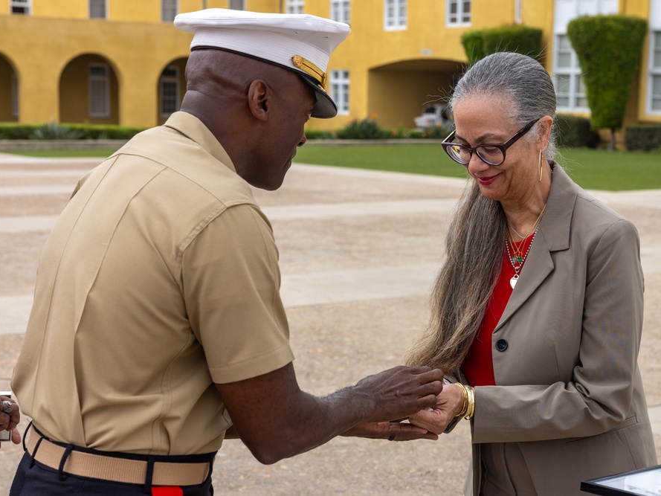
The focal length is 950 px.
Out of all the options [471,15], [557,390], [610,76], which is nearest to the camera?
[557,390]

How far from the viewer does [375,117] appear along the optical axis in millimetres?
43581

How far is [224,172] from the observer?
1858 millimetres

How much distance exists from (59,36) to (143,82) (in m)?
3.94

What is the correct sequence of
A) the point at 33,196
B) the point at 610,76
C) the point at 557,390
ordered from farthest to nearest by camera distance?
the point at 610,76, the point at 33,196, the point at 557,390

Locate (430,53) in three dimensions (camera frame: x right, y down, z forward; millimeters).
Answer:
(4315, -8374, 40722)

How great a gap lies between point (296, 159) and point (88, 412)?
24740 millimetres

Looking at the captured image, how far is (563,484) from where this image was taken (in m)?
2.45

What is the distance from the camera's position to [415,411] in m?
2.28

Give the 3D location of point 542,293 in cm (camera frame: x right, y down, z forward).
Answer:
(55, 12, 246)

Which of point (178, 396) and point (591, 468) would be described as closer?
point (178, 396)

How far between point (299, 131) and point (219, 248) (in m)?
0.45

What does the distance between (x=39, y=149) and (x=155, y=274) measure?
30.1m

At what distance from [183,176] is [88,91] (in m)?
44.5

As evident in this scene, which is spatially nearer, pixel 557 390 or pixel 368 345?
pixel 557 390

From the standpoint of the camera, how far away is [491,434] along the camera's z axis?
8.09ft

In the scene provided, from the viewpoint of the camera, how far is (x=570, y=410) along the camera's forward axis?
234 cm

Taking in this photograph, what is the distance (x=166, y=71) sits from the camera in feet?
154

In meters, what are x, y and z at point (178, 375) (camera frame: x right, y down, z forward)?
(-0.29, 0.25, 1.84)

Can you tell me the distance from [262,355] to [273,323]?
65 mm

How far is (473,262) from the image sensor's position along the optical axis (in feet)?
8.85

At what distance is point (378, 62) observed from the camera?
43049mm

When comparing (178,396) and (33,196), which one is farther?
(33,196)
